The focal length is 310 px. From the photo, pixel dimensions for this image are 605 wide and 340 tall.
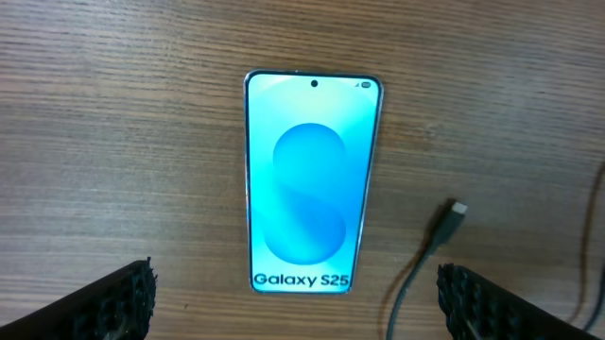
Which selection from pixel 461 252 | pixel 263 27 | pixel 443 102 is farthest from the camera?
pixel 461 252

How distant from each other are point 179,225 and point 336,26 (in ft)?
0.484

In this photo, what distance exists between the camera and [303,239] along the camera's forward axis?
0.191 metres

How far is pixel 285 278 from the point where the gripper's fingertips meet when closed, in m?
0.116

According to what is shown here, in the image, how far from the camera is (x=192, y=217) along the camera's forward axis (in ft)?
0.626

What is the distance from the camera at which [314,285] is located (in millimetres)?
208

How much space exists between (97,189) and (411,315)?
238 millimetres

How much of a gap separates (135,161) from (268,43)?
0.100 metres

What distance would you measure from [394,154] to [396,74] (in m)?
0.046

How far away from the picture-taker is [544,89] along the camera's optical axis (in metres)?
0.170

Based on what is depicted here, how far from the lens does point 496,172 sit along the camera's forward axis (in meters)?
0.190

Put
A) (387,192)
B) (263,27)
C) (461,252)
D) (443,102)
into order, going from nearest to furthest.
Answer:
1. (263,27)
2. (443,102)
3. (387,192)
4. (461,252)

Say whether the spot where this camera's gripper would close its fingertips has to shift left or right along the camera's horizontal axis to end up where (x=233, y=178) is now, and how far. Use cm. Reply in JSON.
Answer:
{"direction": "left", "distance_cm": 4.0}

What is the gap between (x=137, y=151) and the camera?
17.2 cm

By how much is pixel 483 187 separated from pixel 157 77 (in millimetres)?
202

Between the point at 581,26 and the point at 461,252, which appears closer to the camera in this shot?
the point at 581,26

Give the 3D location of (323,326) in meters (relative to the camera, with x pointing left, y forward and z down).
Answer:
(-0.016, 0.237, 0.121)

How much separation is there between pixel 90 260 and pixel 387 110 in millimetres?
211

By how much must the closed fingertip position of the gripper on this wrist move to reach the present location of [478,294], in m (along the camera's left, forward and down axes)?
(-0.047, -0.016, -0.001)

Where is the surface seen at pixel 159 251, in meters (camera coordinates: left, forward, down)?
(0.094, 0.200, 0.053)

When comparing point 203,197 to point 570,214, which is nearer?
point 203,197

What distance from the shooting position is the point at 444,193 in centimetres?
19.4

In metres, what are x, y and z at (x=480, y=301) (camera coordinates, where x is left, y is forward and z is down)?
(-0.046, 0.079, 0.034)

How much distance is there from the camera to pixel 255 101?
0.512 feet

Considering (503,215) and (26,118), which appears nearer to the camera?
(26,118)

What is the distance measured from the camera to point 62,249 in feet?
0.641

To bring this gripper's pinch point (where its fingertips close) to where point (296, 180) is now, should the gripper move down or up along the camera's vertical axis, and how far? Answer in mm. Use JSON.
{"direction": "up", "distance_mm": 28}
